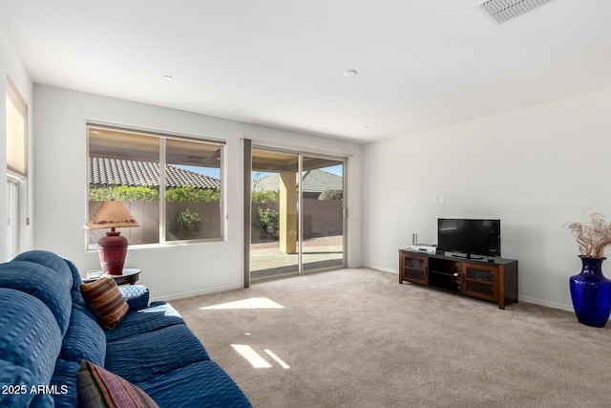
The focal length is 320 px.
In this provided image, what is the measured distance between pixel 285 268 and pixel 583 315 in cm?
404

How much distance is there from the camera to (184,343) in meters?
1.89

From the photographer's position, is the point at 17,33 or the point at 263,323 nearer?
the point at 17,33

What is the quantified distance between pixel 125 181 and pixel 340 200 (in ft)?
12.7

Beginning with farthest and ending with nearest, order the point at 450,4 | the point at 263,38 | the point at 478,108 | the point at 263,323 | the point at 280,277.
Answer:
the point at 280,277, the point at 478,108, the point at 263,323, the point at 263,38, the point at 450,4

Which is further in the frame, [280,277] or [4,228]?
[280,277]

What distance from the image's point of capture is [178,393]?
1.40m

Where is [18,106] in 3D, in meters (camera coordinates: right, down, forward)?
(-2.65, -0.90, 2.91)

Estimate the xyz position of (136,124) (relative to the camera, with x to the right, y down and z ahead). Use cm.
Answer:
(-216, -102, 405)

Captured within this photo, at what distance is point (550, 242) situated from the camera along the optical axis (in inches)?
157

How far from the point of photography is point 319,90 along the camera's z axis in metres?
3.60

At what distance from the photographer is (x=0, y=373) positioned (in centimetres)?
63

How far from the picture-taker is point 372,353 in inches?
107

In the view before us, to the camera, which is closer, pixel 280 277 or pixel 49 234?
pixel 49 234

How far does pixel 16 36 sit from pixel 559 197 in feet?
18.9

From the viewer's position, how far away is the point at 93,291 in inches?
83.7

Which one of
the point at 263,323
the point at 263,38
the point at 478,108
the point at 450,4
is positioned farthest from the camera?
the point at 478,108

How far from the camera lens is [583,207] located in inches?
147

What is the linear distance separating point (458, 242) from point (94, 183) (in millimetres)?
4894

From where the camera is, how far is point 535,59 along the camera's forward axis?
112 inches

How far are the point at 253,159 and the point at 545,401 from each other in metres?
4.48

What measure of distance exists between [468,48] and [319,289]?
11.7 feet

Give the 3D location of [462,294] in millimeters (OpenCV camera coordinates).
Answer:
(2187, 1263, 4391)
